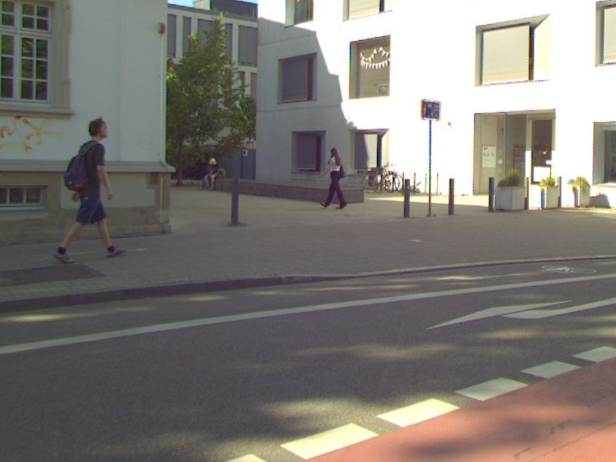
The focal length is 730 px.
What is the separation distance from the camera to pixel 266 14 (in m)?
36.3

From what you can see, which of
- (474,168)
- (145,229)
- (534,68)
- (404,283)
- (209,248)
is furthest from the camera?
(474,168)

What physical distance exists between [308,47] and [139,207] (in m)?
22.4

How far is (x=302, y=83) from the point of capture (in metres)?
34.5

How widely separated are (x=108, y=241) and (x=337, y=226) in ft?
17.0

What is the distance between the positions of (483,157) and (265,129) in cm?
1412

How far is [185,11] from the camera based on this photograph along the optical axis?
59322mm

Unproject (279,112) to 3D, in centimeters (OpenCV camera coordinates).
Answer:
(-135, -560, 3573)

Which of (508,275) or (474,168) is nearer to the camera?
(508,275)

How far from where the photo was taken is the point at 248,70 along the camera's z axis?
63.3 m

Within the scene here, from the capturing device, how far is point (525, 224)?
16217mm

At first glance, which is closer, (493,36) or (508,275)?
(508,275)

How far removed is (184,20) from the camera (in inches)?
2345

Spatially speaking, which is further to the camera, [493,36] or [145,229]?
[493,36]

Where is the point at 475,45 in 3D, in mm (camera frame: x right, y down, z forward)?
(6045, -6389, 25240)

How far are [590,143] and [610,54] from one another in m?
2.70

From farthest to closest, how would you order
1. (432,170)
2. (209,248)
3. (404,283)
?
(432,170)
(209,248)
(404,283)

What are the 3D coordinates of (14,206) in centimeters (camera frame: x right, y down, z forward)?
(-452, -39, 1175)

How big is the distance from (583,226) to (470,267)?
674cm

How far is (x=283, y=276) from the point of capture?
9610 millimetres

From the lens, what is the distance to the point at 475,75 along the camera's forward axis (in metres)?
25.3

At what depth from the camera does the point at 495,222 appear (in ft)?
52.9

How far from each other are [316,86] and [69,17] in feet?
72.3
